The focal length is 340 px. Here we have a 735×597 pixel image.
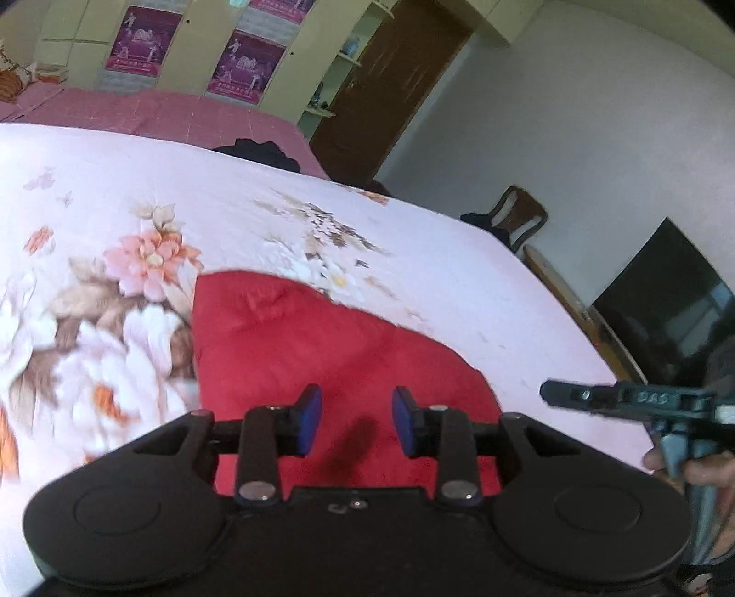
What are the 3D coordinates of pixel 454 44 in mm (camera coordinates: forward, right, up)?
(2262, 819, 2372)

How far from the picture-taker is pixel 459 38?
2224 millimetres

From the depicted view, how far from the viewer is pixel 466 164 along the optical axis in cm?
241.6

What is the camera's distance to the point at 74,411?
0.14 meters

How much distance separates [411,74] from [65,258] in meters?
3.05

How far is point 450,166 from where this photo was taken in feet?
8.33

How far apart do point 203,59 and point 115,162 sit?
189.9 centimetres

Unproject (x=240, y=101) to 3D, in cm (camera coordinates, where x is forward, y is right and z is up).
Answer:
(181.0, -76.5, 136.4)

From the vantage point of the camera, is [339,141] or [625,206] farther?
[339,141]

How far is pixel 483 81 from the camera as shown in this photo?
222.4 centimetres

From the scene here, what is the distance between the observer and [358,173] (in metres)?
3.04

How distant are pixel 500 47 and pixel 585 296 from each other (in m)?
2.16

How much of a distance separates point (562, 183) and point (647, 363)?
1.21 m

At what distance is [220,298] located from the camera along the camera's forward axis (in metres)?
0.21

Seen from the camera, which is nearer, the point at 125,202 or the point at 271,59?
the point at 125,202

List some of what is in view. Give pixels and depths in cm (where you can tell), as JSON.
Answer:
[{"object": "chair", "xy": [519, 215], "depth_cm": 205.2}, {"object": "pink sheet", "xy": [183, 109], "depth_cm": 119.6}, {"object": "floral bed sheet", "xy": [137, 206], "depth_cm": 27.9}, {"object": "dark TV screen", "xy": [665, 294]}, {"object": "red garment", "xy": [317, 348]}, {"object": "dark garment", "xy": [257, 152], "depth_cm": 102.7}]

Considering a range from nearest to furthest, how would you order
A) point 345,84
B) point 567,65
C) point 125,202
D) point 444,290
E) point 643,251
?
point 125,202, point 444,290, point 643,251, point 567,65, point 345,84

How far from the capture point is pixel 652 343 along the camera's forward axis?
1.22m
